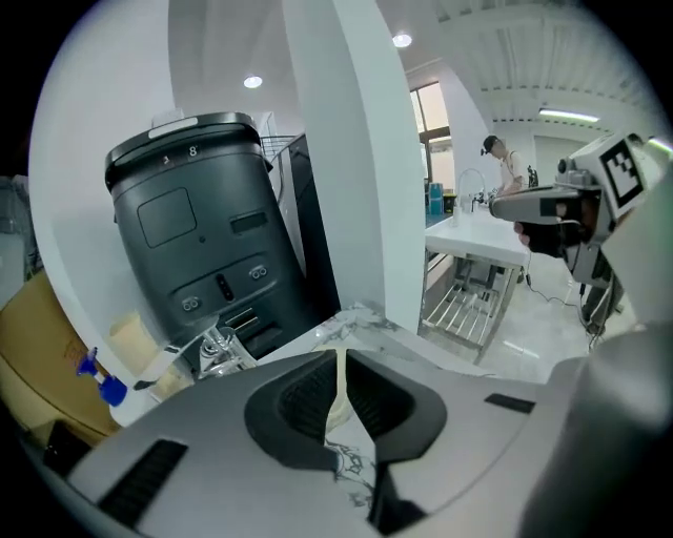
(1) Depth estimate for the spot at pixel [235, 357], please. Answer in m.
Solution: 0.138 m
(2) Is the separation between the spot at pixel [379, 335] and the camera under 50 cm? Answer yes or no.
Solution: yes
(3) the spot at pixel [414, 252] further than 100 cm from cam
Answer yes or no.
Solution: no
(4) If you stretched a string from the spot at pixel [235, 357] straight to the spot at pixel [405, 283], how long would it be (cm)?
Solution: 42.5 cm
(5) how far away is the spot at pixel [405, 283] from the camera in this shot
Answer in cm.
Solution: 43.4 cm
